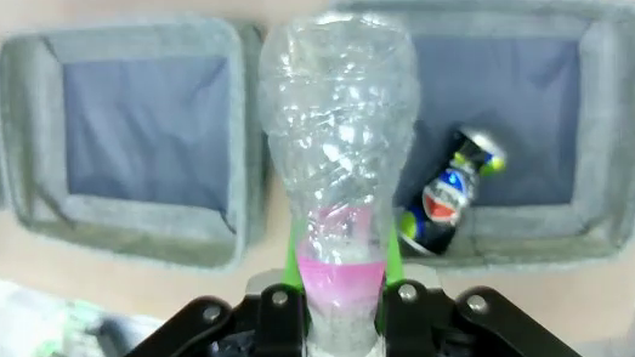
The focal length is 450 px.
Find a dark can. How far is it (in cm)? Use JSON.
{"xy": [432, 216], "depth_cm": 36.7}
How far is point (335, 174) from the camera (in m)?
0.108
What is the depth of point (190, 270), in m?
0.380
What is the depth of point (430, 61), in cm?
39.0
